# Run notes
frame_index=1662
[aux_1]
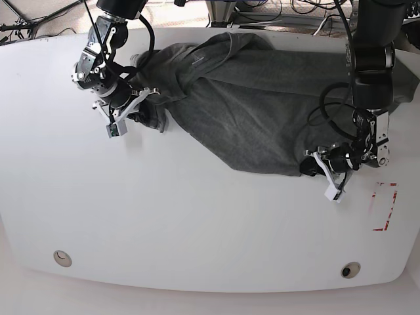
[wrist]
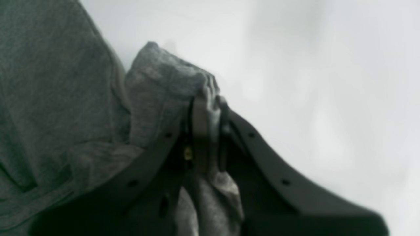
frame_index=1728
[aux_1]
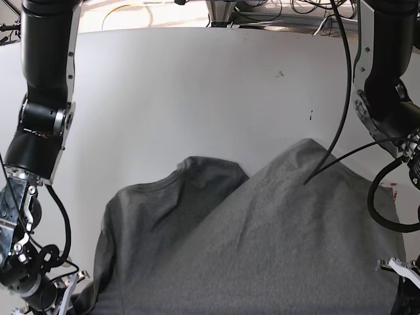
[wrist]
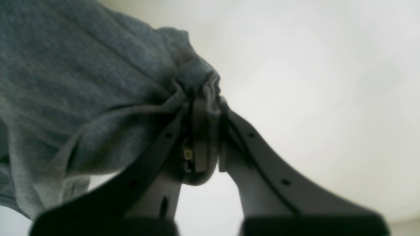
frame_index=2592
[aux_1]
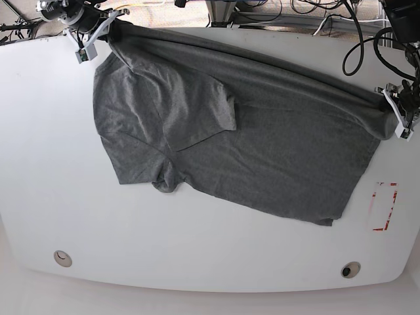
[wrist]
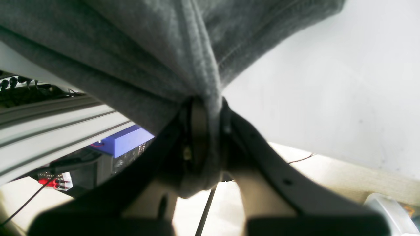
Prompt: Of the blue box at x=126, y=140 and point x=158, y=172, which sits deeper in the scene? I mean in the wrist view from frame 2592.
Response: The blue box at x=126, y=140 is further.

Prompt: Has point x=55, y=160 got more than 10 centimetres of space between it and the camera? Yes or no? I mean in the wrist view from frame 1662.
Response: yes

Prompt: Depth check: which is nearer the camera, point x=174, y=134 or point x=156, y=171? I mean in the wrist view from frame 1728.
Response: Pretty sure it's point x=156, y=171.

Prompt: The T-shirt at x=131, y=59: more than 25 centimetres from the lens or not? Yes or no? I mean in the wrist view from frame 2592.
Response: no

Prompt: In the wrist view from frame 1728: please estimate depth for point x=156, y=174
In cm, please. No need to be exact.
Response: 6 centimetres, roughly.

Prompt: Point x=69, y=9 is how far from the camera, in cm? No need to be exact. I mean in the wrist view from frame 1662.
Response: Point x=69, y=9 sits about 13 centimetres away.

